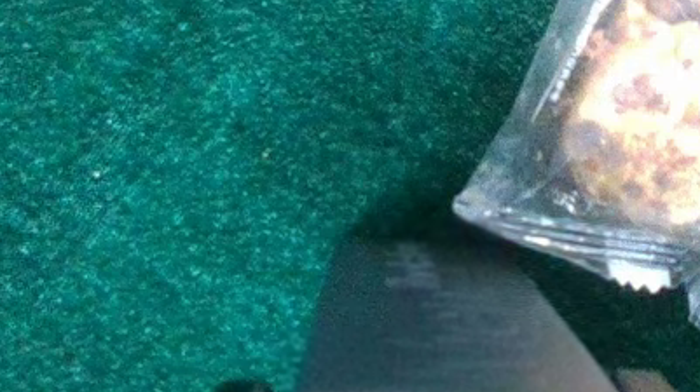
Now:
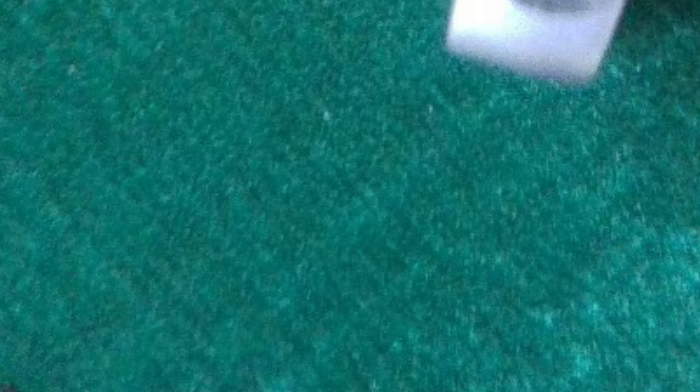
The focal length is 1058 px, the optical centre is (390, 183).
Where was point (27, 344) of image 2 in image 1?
out of view
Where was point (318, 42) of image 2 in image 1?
out of view
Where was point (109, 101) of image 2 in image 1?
out of view
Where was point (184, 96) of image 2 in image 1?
out of view
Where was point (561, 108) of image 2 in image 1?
out of view
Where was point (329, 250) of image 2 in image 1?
out of view
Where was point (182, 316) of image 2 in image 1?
out of view
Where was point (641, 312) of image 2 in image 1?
out of view
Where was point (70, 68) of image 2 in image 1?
out of view
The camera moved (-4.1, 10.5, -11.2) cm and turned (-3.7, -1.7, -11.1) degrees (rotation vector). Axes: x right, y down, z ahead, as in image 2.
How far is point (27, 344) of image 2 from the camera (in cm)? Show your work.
In image 1: out of view, so can't triangulate
Depth: about 36.4 cm
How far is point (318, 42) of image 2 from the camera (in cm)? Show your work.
In image 1: out of view, so can't triangulate
Depth: about 32.9 cm
